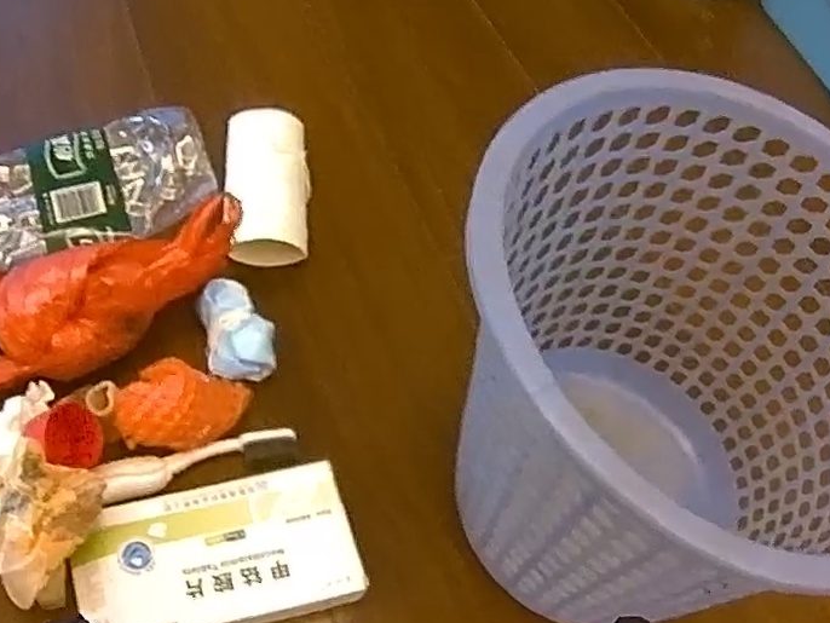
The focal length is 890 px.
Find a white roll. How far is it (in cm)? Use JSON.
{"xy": [265, 172], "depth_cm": 50.6}
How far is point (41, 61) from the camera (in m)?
0.594
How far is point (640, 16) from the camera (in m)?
0.708
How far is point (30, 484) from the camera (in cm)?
38.8
